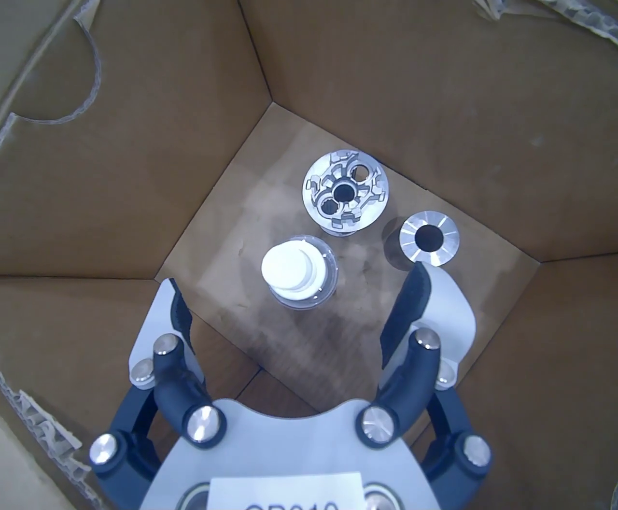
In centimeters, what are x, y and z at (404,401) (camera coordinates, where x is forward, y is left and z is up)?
(6.5, -3.0, -4.0)

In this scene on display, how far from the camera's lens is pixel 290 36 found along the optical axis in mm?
142

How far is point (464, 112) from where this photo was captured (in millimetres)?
116

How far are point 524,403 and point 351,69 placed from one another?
0.230 metres

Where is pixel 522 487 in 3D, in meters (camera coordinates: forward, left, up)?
(0.102, -0.113, -0.113)

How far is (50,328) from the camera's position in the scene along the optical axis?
124 millimetres

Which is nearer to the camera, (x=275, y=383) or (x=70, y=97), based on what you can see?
(x=70, y=97)

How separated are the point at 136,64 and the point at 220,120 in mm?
78

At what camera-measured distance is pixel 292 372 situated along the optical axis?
214 mm

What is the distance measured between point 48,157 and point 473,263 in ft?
0.981

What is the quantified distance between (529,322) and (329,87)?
228mm

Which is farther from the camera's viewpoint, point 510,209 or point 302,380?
point 302,380

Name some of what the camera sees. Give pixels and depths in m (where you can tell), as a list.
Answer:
- bottle [299,278]
- slotted disc [344,193]: 0.163 m
- fluted cone [431,238]: 0.159 m

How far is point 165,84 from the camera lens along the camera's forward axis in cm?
14.2

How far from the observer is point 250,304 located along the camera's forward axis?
22.7 cm

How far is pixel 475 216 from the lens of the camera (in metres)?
0.190

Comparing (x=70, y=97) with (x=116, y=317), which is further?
(x=116, y=317)

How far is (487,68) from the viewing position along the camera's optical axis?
0.090 m
